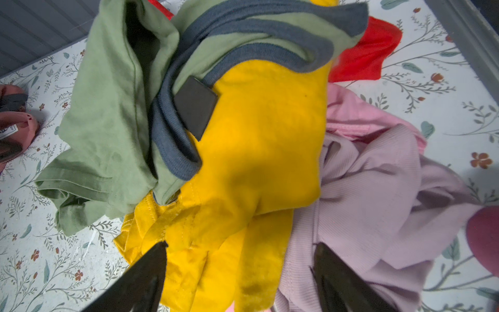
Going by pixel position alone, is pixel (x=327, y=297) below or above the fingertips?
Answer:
below
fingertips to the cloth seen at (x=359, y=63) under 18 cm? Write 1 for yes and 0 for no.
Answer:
0
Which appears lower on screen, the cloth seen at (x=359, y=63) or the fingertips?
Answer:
the fingertips
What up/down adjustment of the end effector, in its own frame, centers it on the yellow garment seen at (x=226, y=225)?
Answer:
down 2.5 cm
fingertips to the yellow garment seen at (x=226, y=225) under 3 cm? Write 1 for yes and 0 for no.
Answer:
0
